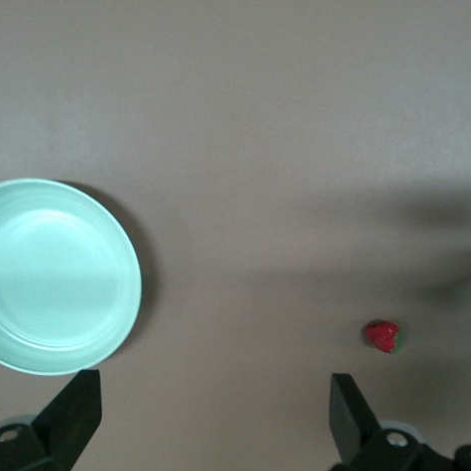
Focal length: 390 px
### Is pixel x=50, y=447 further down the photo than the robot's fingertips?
Yes.

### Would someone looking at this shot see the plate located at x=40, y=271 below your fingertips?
No.

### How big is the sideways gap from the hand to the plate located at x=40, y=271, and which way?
Estimate: 7.7 inches to the left.

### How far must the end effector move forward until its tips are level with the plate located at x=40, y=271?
9.4 inches ahead.

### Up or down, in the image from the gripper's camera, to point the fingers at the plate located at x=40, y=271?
Up, in the camera frame.

